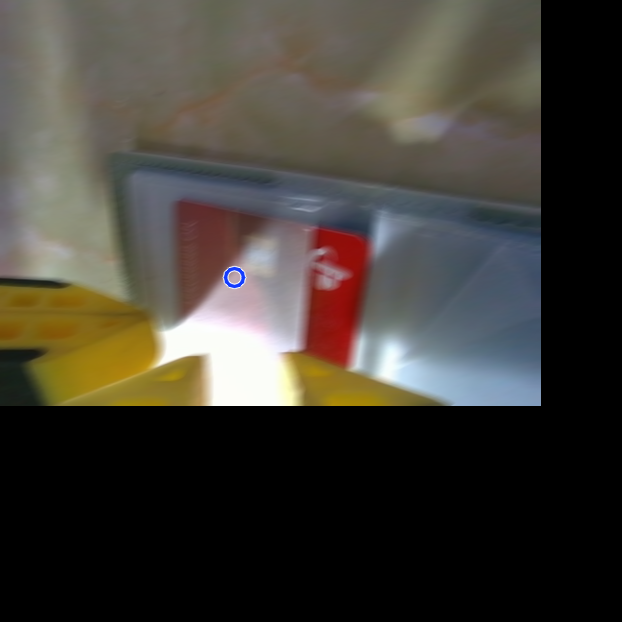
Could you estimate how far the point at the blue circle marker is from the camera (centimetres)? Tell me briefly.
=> About 10.4cm from the camera.
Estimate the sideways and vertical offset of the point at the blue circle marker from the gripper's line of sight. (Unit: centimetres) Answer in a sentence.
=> Move 0.2cm left and 1.5cm up to align with the point at the blue circle marker.
